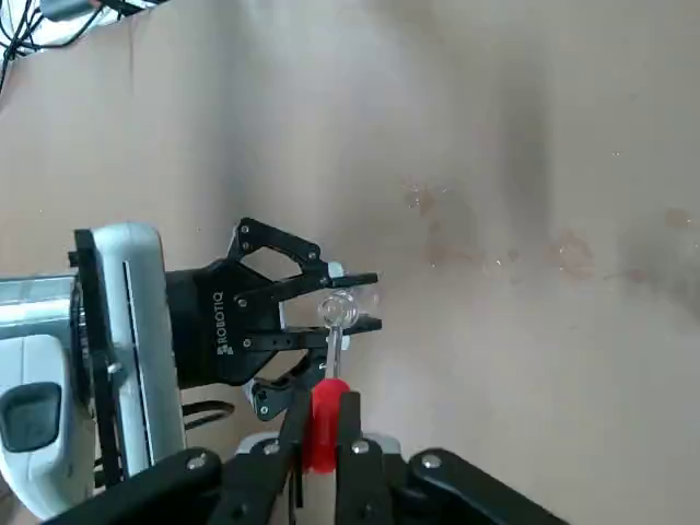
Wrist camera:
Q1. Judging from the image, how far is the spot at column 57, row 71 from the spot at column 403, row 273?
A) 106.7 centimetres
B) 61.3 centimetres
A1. B)

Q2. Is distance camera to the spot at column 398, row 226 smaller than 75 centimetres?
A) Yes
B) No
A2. A)

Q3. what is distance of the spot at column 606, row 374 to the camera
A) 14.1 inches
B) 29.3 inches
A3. A)

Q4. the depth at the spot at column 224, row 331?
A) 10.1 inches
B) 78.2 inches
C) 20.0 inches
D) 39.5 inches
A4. A)

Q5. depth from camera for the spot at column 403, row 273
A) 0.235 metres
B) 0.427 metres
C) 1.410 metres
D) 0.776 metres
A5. B)

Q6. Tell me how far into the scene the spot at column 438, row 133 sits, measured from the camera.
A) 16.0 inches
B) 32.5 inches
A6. A)

